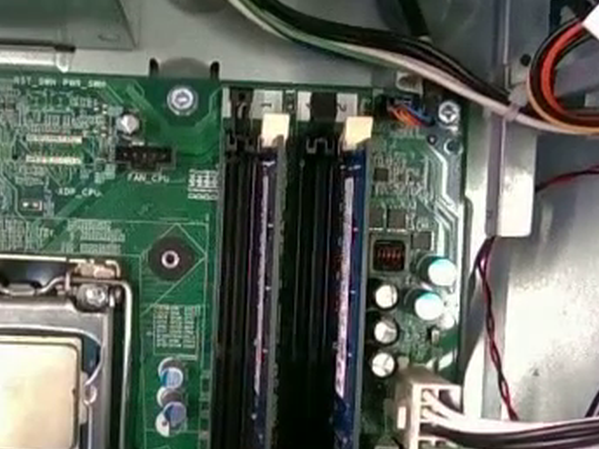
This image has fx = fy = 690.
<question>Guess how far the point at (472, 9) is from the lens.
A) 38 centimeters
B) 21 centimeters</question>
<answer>B</answer>
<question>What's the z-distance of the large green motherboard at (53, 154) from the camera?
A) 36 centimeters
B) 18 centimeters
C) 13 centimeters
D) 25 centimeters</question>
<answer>B</answer>
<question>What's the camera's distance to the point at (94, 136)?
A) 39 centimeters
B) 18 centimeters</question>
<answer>B</answer>
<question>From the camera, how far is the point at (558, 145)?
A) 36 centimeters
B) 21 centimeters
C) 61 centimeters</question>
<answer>B</answer>
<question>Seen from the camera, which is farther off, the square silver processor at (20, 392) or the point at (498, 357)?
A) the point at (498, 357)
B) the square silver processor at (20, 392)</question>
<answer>A</answer>
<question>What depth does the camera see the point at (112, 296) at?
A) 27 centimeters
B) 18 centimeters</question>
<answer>B</answer>
